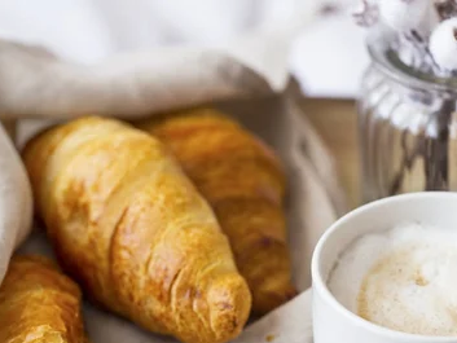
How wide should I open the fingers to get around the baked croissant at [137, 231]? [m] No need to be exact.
0.06 m
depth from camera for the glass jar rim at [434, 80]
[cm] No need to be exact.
59 cm
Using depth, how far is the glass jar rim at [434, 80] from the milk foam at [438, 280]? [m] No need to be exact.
0.10 m
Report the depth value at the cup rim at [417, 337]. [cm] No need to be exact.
50 cm
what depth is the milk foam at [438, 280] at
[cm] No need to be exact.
53 cm
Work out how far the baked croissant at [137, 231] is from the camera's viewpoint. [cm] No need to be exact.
59 cm
